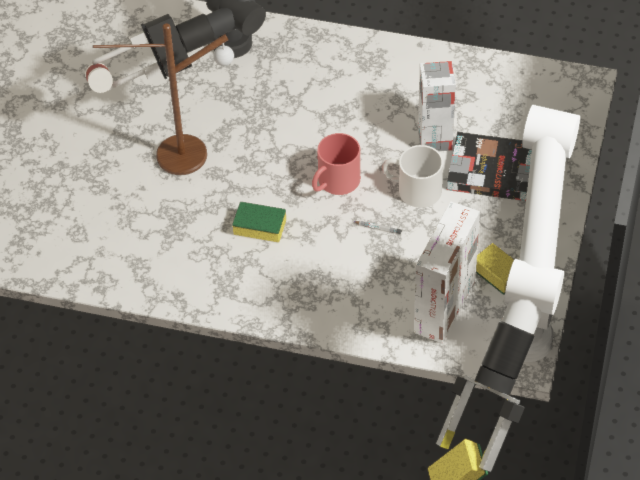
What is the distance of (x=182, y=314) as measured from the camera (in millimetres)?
3767

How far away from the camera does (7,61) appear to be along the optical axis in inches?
164.53

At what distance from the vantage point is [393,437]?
4553 mm

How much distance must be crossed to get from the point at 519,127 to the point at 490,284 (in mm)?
408

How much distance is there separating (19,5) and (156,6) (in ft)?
0.984

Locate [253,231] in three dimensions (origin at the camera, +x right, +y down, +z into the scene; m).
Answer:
(-0.131, -0.017, 3.855)

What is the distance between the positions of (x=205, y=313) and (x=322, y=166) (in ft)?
1.250

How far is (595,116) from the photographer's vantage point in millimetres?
4049

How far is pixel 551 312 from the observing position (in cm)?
311.6

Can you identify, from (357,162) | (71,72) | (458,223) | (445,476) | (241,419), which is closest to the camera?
(445,476)

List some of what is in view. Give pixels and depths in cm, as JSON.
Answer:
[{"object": "box", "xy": [436, 105], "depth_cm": 388.7}, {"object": "book", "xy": [489, 166], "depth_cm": 393.9}]

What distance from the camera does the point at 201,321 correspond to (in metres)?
3.756

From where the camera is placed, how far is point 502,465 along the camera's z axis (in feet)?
14.767

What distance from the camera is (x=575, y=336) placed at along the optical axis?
4714mm

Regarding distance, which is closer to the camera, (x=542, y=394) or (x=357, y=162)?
(x=542, y=394)

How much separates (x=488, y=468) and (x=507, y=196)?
0.947m

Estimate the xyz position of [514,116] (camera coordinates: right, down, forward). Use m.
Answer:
(0.402, -0.255, 4.054)

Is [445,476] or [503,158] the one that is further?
[503,158]
